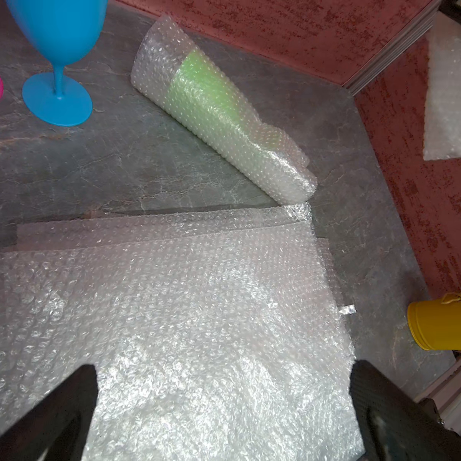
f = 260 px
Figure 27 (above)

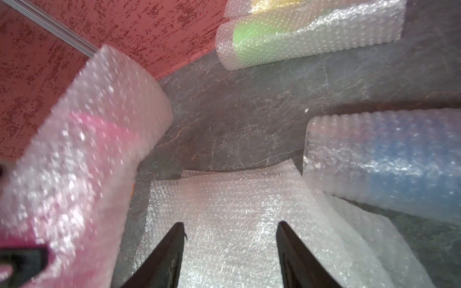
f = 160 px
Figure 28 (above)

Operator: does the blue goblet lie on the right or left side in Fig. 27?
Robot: left
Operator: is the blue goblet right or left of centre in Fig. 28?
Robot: right
